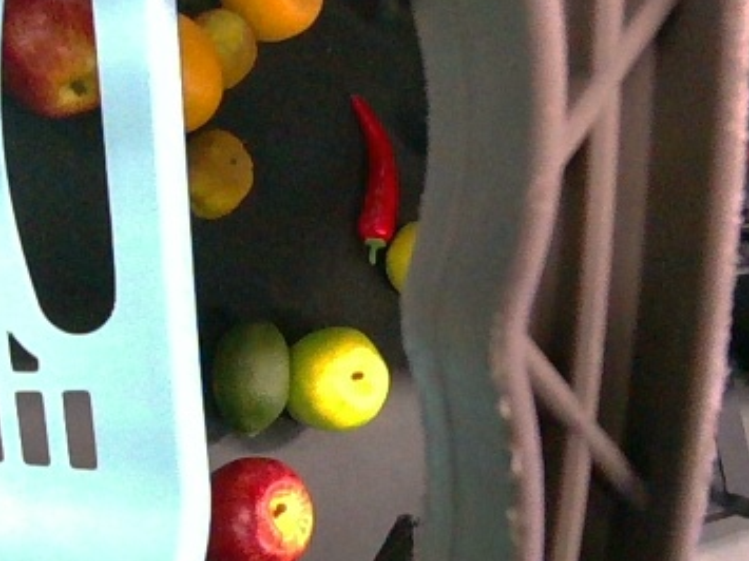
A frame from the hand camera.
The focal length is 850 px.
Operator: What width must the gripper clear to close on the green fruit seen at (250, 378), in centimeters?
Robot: Something like 4.9 centimeters.
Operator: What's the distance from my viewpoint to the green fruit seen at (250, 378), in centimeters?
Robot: Maybe 53.8 centimeters.
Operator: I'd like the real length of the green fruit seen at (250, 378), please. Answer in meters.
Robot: My estimate is 0.073 meters.
